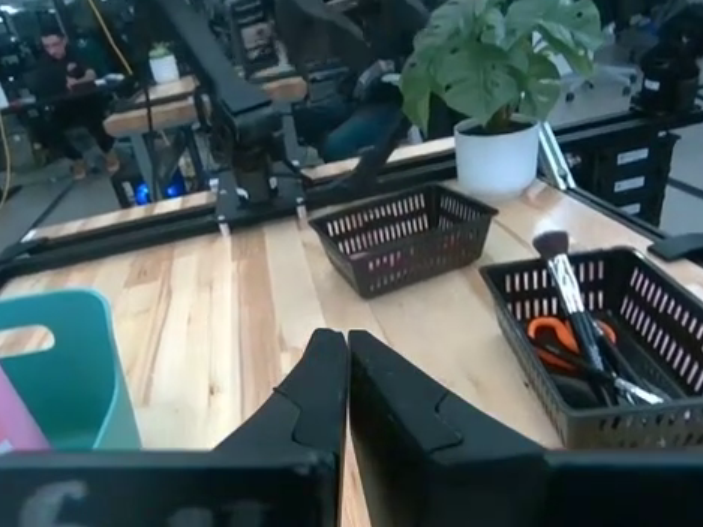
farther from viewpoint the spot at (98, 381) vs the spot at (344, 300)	spot at (344, 300)
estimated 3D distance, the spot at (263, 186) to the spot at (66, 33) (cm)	360.4
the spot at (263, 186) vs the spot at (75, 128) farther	spot at (75, 128)
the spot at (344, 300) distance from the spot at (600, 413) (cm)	25.6
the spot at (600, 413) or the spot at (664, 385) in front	spot at (600, 413)
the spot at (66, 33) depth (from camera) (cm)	328.2
